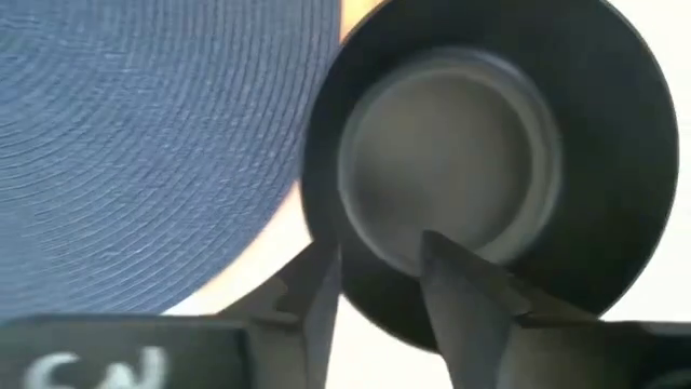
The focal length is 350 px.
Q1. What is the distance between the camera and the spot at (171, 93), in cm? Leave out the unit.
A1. 18.3

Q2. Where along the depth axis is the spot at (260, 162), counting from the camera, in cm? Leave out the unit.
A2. 18.9

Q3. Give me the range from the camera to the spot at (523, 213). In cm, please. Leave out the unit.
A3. 19.7

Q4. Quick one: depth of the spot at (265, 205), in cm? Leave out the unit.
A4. 18.9

